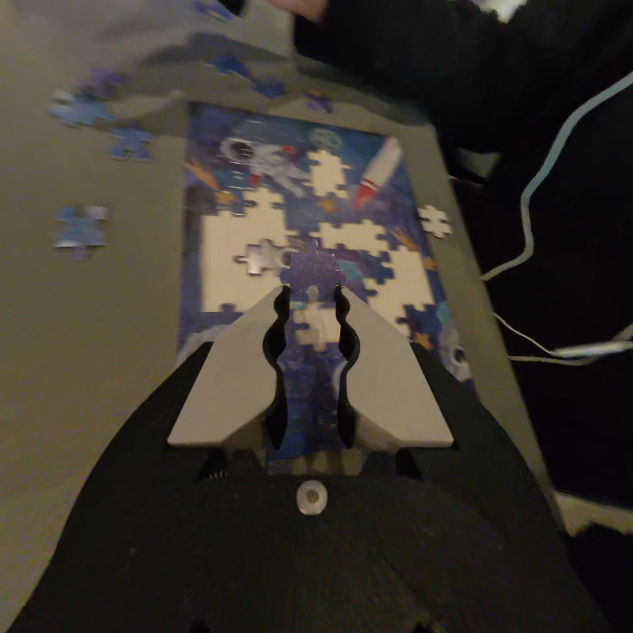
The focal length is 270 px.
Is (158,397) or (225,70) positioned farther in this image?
(225,70)

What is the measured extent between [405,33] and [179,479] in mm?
402

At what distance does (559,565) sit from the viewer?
0.045m

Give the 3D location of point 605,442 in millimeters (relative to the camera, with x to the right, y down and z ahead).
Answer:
(231, 101, 212)

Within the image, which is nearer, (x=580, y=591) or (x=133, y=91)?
(x=580, y=591)

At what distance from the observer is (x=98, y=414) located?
0.474 feet

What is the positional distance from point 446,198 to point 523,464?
0.960 feet

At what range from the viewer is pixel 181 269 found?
18.4 cm

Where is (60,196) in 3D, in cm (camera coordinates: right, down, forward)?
(-17.4, -8.1, 18.0)

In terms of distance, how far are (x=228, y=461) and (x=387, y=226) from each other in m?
0.236

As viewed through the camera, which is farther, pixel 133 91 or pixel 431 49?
pixel 431 49

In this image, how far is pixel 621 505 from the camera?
233 millimetres

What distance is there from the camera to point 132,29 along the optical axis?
0.830 feet

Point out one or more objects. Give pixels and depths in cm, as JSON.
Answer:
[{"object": "tabletop", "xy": [86, 342], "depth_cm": 15.5}]

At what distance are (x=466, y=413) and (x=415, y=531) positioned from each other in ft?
0.116

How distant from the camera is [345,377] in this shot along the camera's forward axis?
0.082 meters

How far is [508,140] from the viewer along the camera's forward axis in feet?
1.073

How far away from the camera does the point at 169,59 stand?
0.827ft
